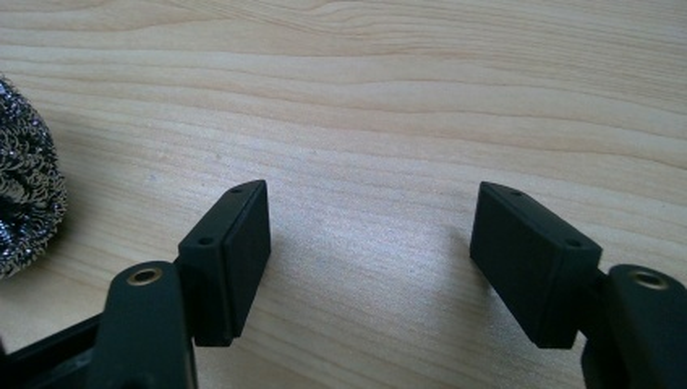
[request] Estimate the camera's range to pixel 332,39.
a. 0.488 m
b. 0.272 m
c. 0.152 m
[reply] c. 0.152 m
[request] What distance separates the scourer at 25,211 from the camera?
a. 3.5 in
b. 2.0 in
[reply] a. 3.5 in
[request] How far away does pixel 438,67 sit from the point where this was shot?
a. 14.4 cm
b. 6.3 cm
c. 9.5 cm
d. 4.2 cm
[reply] a. 14.4 cm
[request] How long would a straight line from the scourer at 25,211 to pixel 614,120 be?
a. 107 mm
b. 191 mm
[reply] b. 191 mm
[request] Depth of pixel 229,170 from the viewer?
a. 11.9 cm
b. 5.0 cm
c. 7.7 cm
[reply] a. 11.9 cm
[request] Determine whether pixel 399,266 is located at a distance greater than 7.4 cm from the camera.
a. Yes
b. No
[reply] a. Yes
